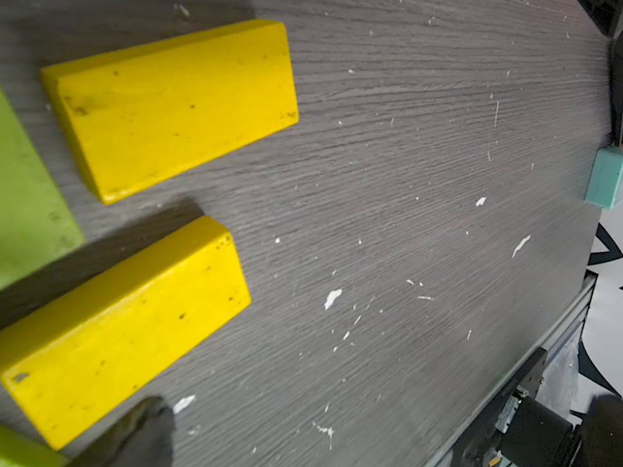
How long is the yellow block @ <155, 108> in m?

About 0.060 m.

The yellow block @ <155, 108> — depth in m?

About 0.106 m.

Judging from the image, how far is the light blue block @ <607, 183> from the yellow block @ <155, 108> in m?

About 0.503 m.

